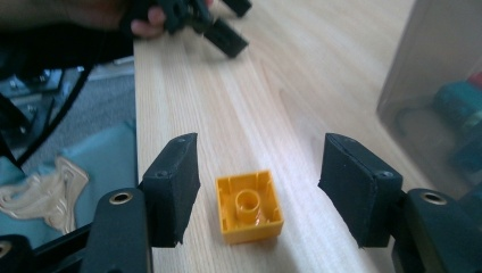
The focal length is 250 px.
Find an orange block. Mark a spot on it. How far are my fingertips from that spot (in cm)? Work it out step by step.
Where the fingertips would meet: at (259, 150), depth ≈ 11.2 cm
Orange block: at (251, 220), depth ≈ 13.0 cm
Ahead = object depth - fingertip depth = 13.0 - 11.2 = 1.8 cm
Right of the fingertips ≈ -0.3 cm
Down from the fingertips ≈ 3.8 cm
Total distance = √(ahead² + right² + down²) = √(1.8² + (-0.3)² + 3.8²) = 4.2 cm
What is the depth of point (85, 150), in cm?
26.1
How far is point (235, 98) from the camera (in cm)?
21.6
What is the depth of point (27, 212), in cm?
21.2
